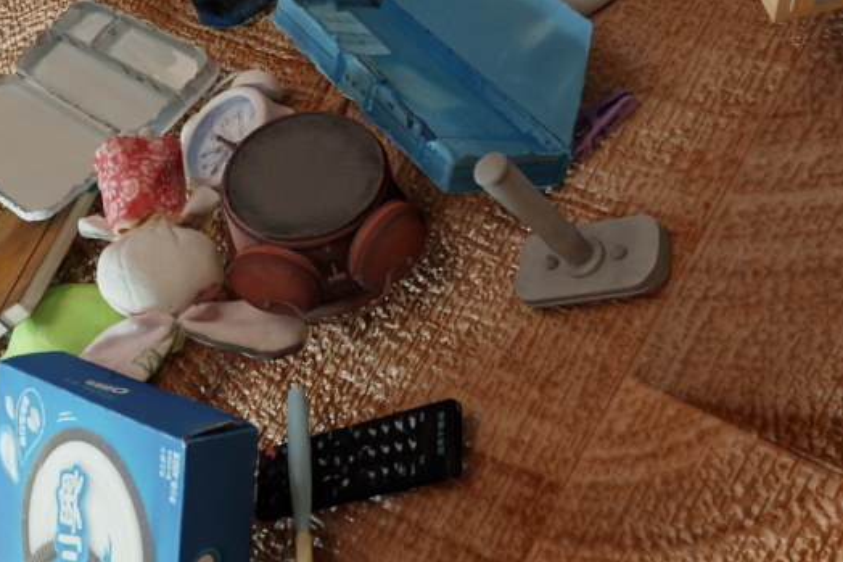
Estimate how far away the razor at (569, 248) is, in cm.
78.7
